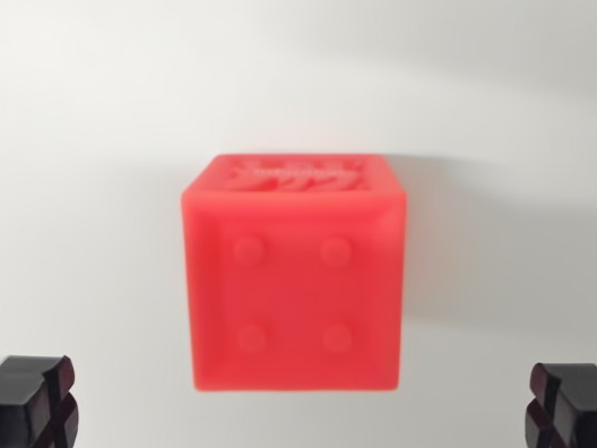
### From the camera, how far is the spot at (x=356, y=289)? Roughly is fine.
approximately 0.15 metres

### From the camera, how far is the spot at (x=515, y=446)? Roughly is fine.
approximately 0.21 metres

### From the camera, how far is the spot at (x=596, y=200)? Roughly is fine.
approximately 0.18 metres

### From the camera, how far is the spot at (x=375, y=278)? Roughly is fine.
approximately 0.15 metres

### From the camera, how far is the spot at (x=387, y=65)? Roughly is fine.
approximately 0.17 metres

### From the camera, how far is the spot at (x=251, y=353)? Roughly is fine.
approximately 0.15 metres

